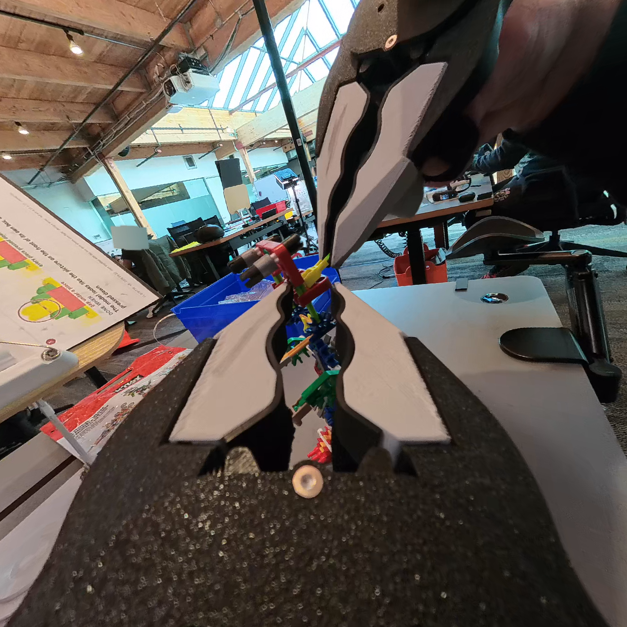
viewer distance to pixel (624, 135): 16 cm
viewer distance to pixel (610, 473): 18 cm
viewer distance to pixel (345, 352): 10 cm
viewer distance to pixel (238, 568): 4 cm
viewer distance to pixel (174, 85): 355 cm
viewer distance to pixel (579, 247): 180 cm
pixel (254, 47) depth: 484 cm
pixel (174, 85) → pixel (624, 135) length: 496 cm
